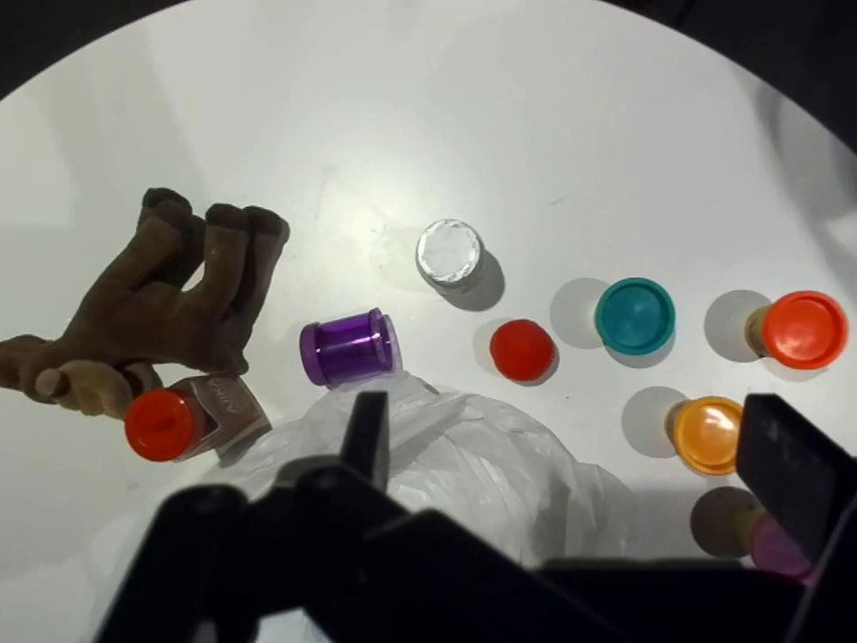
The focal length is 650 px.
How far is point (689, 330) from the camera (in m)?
0.48
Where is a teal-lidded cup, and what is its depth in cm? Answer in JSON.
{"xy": [636, 306], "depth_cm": 43.3}
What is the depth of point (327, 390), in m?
0.49
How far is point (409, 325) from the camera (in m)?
0.49
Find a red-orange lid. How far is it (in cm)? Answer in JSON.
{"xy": [807, 327], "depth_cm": 42.9}
